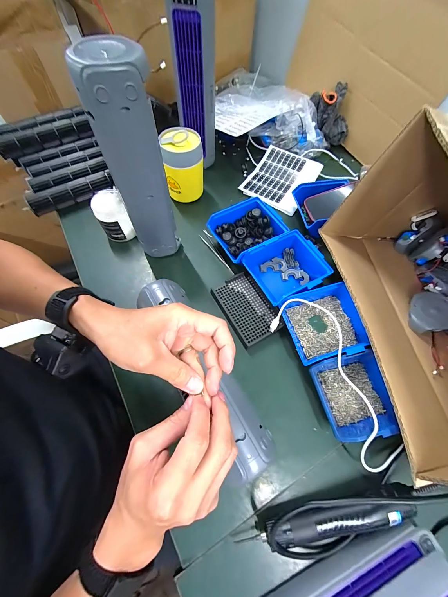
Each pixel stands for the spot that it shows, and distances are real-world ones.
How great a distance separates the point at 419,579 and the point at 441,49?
1124 mm

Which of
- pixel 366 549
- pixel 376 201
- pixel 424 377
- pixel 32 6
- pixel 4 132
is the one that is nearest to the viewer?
pixel 366 549

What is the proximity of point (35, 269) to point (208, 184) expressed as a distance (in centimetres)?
48.0

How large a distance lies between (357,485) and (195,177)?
62.0 cm

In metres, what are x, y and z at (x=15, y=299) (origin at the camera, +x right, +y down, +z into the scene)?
(-0.278, 0.001, 0.312)

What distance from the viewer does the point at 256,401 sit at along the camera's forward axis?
383 millimetres

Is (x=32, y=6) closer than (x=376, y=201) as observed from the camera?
No

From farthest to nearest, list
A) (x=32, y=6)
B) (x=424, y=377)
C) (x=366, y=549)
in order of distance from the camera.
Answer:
(x=32, y=6), (x=424, y=377), (x=366, y=549)

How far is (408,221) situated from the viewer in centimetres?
47.4

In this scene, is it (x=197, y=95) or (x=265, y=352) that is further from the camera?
(x=197, y=95)

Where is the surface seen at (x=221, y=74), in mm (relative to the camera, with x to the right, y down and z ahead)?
(-9, -768, 799)

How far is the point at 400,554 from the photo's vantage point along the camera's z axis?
0.29m

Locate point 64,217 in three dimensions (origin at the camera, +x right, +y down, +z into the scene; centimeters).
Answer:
(-37.5, -19.0, 54.8)

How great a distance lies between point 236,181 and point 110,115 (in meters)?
0.41

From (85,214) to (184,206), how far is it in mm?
229

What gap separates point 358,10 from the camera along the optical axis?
59.0 cm

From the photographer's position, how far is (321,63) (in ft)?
2.52

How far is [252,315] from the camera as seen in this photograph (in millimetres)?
447

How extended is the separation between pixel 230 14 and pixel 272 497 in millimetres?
1185

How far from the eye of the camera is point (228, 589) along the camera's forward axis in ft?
0.97

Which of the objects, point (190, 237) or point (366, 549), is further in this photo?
point (190, 237)

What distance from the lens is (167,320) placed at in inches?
9.09

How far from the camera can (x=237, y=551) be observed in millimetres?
308
